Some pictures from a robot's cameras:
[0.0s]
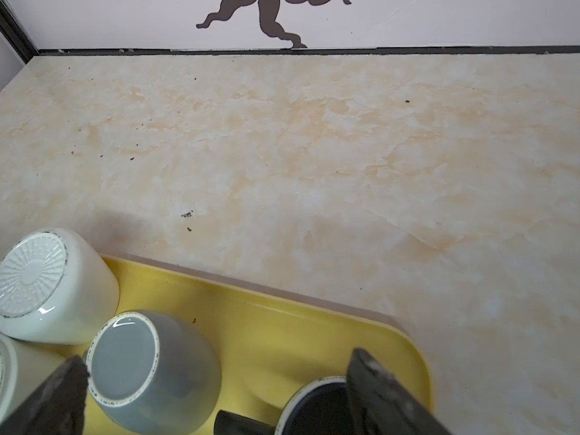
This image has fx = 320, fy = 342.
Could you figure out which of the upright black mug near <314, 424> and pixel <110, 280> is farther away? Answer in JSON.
{"value": "pixel <110, 280>"}
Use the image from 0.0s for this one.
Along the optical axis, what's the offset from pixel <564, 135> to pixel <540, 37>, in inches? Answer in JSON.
{"value_in": 3.6}
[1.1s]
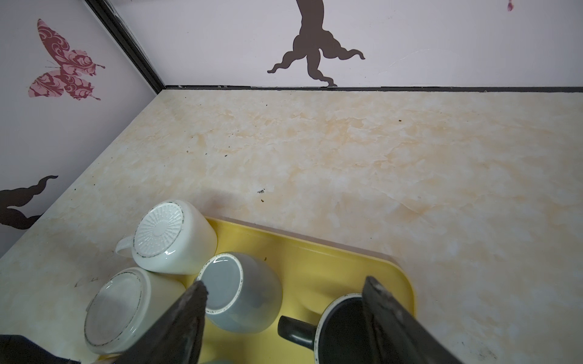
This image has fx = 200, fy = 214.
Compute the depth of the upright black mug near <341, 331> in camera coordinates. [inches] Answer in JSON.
{"value_in": 6.6}
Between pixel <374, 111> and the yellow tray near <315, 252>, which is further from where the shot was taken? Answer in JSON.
{"value": "pixel <374, 111>"}
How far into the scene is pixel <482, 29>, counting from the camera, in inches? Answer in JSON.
{"value_in": 14.6}
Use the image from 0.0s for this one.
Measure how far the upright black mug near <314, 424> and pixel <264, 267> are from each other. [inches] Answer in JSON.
{"value_in": 6.4}
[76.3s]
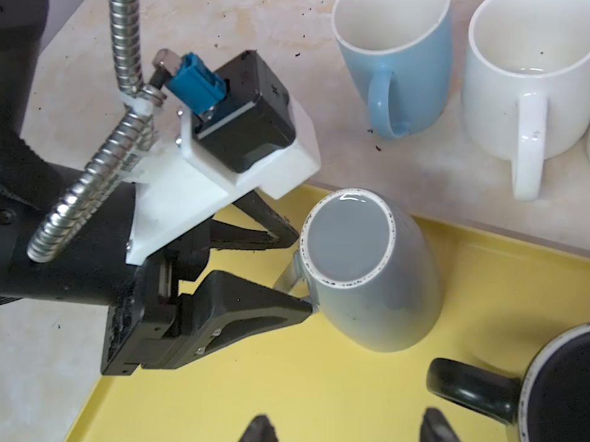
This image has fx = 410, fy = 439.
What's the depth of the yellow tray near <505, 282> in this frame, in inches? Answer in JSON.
{"value_in": 10.5}
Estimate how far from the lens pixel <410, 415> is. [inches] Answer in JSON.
{"value_in": 10.3}
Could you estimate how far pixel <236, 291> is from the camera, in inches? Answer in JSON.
{"value_in": 8.1}
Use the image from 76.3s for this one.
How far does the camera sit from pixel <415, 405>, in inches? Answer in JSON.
{"value_in": 10.3}
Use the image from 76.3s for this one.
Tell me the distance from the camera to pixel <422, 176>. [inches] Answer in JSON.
{"value_in": 12.8}
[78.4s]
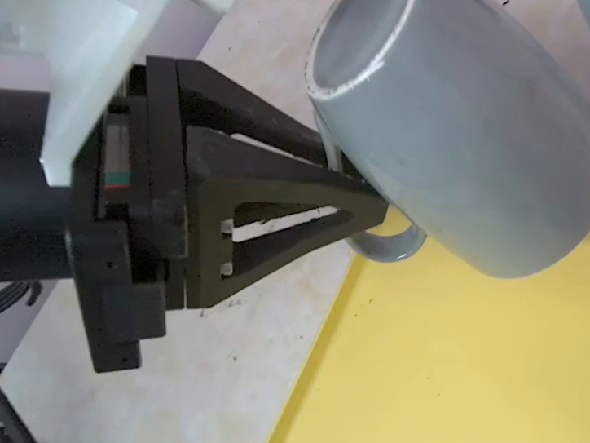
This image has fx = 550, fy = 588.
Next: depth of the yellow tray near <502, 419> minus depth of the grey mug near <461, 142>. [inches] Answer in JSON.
{"value_in": 3.9}
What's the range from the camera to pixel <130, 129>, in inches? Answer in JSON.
{"value_in": 7.7}
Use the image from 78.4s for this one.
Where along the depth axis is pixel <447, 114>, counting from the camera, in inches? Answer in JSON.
{"value_in": 6.7}
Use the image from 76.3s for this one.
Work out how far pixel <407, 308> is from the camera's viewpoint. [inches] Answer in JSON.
{"value_in": 9.3}
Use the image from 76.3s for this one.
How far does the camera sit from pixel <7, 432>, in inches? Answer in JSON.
{"value_in": 15.1}
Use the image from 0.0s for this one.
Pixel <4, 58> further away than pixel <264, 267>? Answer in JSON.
{"value": true}
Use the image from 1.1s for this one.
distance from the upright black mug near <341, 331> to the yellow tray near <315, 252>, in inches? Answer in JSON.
{"value_in": 5.2}
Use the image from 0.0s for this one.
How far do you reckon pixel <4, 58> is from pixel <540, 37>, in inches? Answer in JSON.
{"value_in": 37.6}
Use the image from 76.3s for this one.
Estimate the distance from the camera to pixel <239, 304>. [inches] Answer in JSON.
{"value_in": 8.0}
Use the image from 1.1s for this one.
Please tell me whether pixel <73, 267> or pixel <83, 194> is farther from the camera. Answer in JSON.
{"value": "pixel <83, 194>"}
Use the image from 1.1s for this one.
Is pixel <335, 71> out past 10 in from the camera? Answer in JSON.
{"value": true}
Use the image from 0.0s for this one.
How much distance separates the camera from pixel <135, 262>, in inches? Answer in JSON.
{"value_in": 12.7}
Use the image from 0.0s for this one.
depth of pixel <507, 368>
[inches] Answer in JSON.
{"value_in": 11.4}
